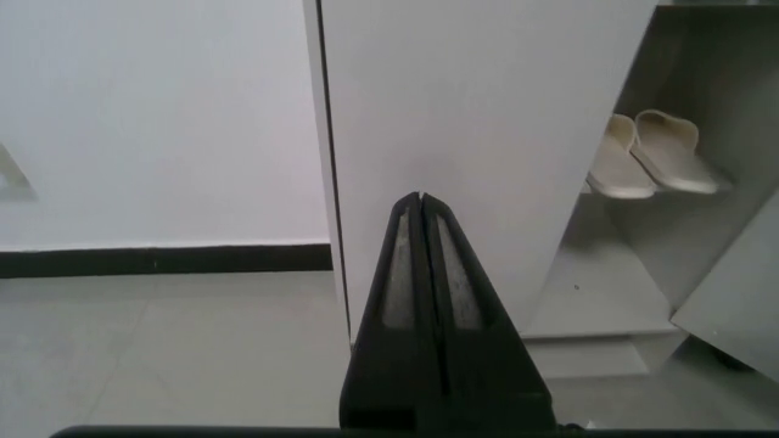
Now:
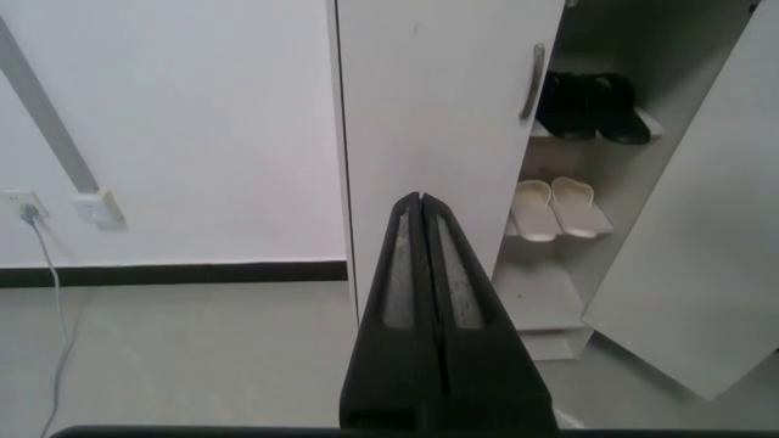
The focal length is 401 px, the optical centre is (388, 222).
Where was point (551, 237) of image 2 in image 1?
[649, 193]
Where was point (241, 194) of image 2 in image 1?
[185, 146]
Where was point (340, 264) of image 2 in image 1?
[322, 248]
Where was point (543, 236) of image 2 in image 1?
[636, 191]
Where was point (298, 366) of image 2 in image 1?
[266, 388]
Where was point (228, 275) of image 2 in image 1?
[179, 263]
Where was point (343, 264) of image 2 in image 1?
[327, 249]
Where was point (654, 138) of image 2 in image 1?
out of view
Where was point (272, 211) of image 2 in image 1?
[230, 172]
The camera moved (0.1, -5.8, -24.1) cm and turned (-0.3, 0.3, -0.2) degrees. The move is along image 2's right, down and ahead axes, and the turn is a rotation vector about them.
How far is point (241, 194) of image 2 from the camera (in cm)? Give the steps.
Match in image 1: (185, 146)
Lens distortion: small
Corrected for the turn = (185, 146) rotated by (0.3, -0.3, 0.2) degrees = (182, 143)
Disparity in x = 182 − 241 = -59 px
Pixels from centre = 182 − 388 = -206 px
Depth = (focal length × move right − pixels from centre × move ahead) ÷ disparity = (401 × 0.1 − (-206) × (-24.1)) ÷ (-59) = (40.1 − 4964.6) ÷ (-59) = -4924.5 ÷ (-59) = 83.5 cm
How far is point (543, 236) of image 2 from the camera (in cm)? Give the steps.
Match in image 1: (636, 191)
Lens distortion: small
Corrected for the turn = (636, 191) rotated by (0.3, -0.3, 0.2) degrees = (633, 190)
Disparity in x = 633 − 543 = 90 px
Pixels from centre = 633 − 388 = 245 px
Depth = (focal length × move right − pixels from centre × move ahead) ÷ disparity = (401 × 0.1 − 245 × (-24.1)) ÷ 90 = (40.1 − (-5904.5)) ÷ 90 = 5944.6 ÷ 90 = 66.1 cm
